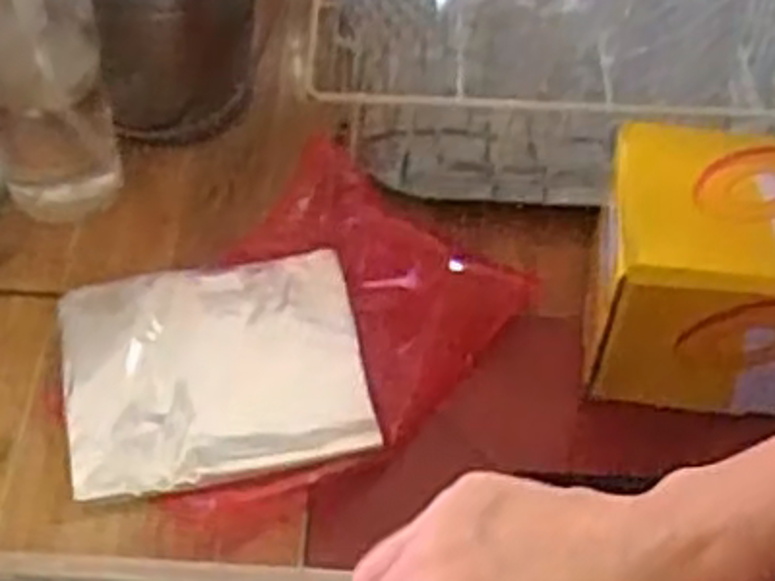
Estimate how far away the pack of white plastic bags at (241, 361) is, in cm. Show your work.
Edge pixels: (62, 400), (361, 351)
True span ≈ 16.2 cm
Span in pixels = √((361 − 62)² + (400 − 351)²) = 303 px
Focal length ≈ 1200 px
Distance = focal length × true span / span in pixels = 1200 × 16.2 / 303 = 64.2 cm
